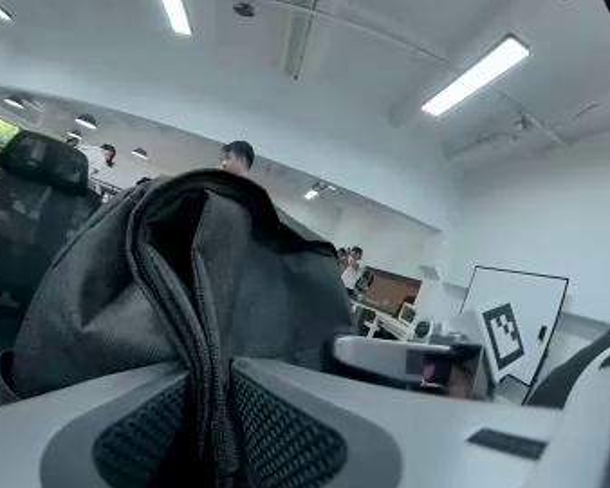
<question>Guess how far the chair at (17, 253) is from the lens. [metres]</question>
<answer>0.619 m from the camera.</answer>
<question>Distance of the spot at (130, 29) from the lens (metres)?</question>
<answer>The depth is 2.865 m.</answer>
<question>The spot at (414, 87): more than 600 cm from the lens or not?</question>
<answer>no</answer>
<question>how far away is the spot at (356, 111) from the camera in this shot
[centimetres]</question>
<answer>Somewhere near 376.3 cm.</answer>
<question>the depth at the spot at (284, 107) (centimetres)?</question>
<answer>Around 356.3 cm.</answer>
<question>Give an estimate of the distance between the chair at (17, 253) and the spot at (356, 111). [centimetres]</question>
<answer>approx 409.1 cm</answer>
